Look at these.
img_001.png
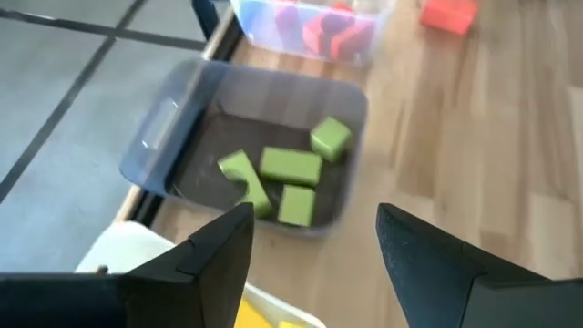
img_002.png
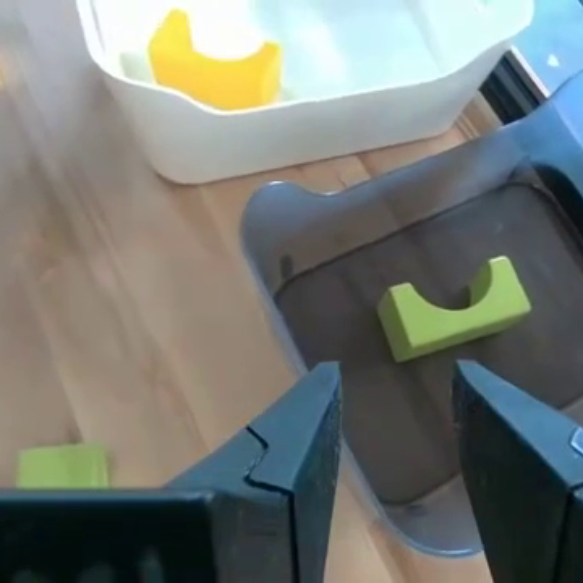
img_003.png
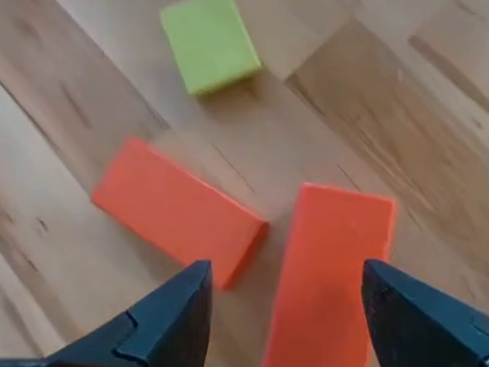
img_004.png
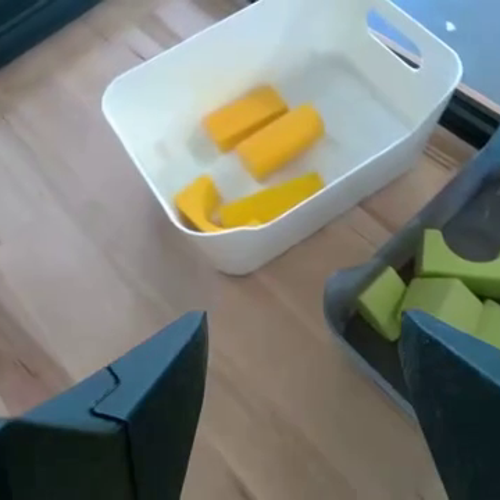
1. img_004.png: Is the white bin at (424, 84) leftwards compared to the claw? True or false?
false
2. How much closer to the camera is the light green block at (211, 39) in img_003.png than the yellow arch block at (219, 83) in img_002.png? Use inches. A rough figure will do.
5 in
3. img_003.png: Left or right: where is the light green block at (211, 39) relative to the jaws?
left
